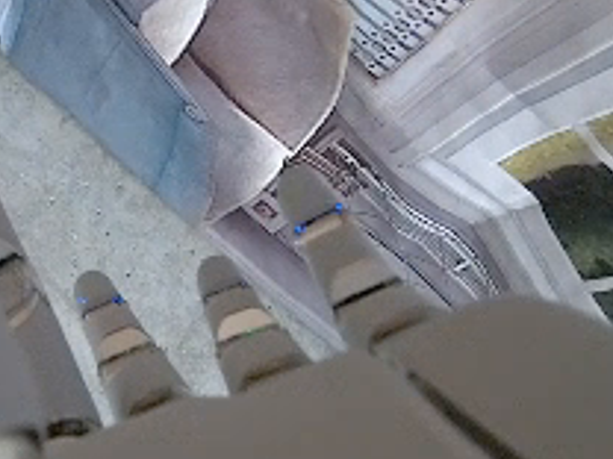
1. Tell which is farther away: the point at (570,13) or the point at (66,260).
The point at (66,260)
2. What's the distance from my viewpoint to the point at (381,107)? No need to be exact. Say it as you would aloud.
Sixty-eight centimetres
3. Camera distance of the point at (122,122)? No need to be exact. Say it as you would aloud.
Eighty-two centimetres
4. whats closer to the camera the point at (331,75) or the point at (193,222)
The point at (331,75)
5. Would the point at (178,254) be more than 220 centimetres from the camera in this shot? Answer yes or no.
No
